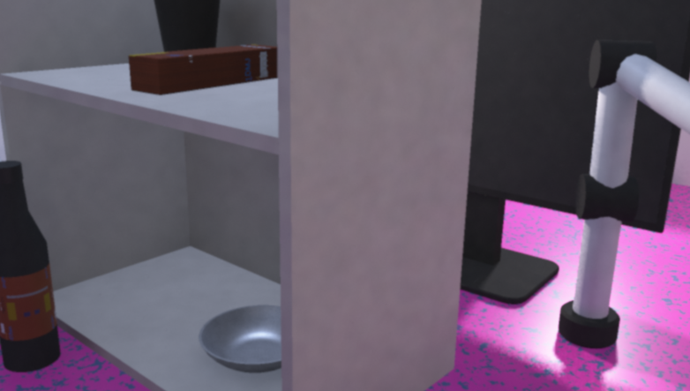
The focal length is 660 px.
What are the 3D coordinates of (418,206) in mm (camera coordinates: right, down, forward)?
(70, 10, 630)

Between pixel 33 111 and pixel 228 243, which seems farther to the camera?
pixel 228 243

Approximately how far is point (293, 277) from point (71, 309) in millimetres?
467

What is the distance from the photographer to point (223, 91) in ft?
2.279

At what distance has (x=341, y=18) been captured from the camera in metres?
0.495

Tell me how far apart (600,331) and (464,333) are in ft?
0.530

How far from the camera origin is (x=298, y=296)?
20.67 inches

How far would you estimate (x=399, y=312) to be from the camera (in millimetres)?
645

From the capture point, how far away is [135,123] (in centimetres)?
94.3

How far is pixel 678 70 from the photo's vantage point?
788 mm

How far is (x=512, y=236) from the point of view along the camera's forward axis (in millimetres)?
1163

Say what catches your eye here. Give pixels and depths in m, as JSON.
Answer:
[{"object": "cup", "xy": [187, 20], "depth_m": 0.789}, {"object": "bottle", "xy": [20, 276], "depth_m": 0.707}, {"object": "box", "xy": [201, 68], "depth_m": 0.698}, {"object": "bowl", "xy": [244, 338], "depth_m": 0.782}]

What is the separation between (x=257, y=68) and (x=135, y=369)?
362mm

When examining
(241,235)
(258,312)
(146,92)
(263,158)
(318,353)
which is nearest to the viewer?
(318,353)

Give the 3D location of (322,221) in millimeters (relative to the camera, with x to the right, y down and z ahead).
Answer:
(-18, 20, 528)

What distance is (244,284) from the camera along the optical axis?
36.71 inches

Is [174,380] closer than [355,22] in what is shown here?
No

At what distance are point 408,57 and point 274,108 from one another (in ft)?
0.428
